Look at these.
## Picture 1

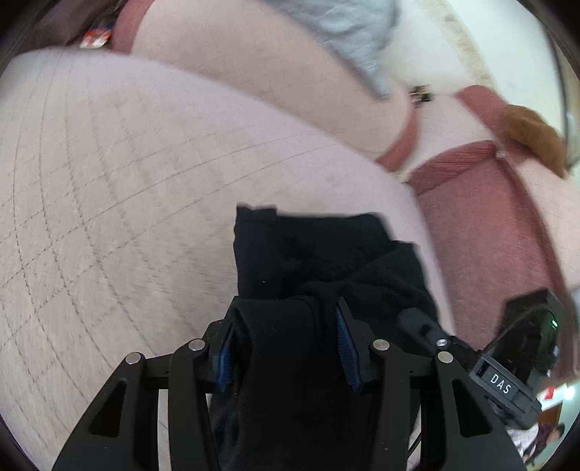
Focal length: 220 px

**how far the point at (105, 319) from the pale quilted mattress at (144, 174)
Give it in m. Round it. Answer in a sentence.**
A straight line from the point at (105, 319) to the pale quilted mattress at (144, 174) would be 0.13 meters long.

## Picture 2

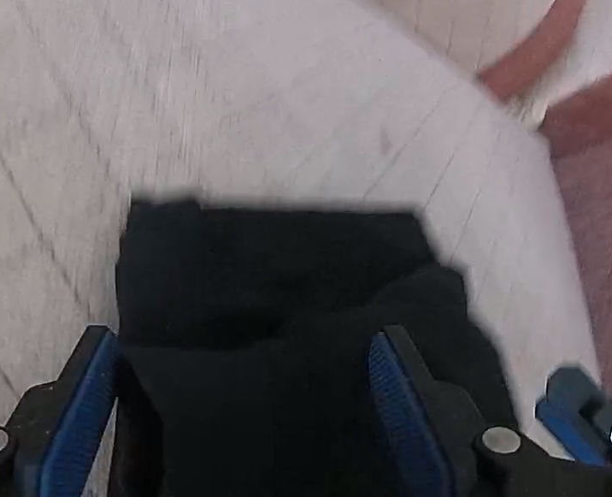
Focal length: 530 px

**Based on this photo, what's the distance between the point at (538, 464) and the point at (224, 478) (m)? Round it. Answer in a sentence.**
Measured in 3D, the distance from the point at (538, 464) to the point at (224, 478) is 0.07 meters.

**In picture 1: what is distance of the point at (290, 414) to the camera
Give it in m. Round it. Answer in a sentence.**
The depth at the point at (290, 414) is 0.08 meters.

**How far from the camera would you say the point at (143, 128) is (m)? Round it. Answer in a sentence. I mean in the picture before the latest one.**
The range from the camera to the point at (143, 128) is 0.18 meters.

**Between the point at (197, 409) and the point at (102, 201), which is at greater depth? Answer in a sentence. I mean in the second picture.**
Of the point at (197, 409) and the point at (102, 201), the more remote from the camera is the point at (102, 201).

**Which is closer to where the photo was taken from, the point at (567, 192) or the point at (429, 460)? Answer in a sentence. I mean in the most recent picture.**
Of the point at (567, 192) and the point at (429, 460), the shallower in depth is the point at (429, 460).

